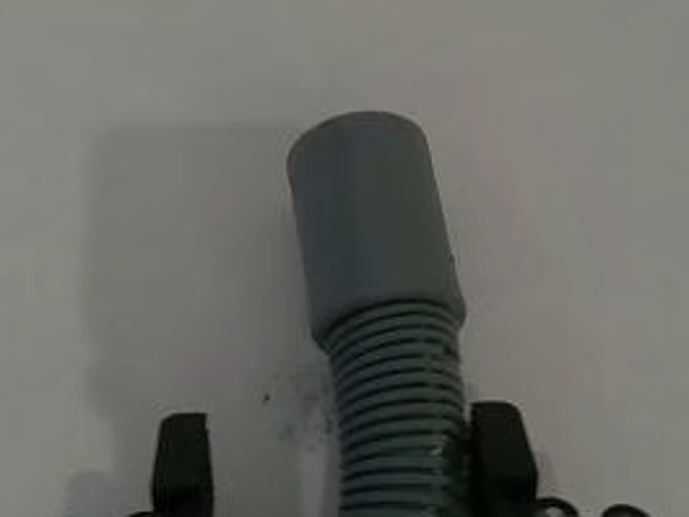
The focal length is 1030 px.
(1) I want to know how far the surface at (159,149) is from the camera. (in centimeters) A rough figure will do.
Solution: 22 centimeters.
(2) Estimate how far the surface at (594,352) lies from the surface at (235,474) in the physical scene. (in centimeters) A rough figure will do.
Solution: 8 centimeters.
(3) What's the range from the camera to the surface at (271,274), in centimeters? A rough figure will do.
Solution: 22 centimeters.
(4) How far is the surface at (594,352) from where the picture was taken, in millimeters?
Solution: 214 millimeters.
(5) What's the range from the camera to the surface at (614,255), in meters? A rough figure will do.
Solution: 0.22 meters.
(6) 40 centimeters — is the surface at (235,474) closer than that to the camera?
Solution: Yes.
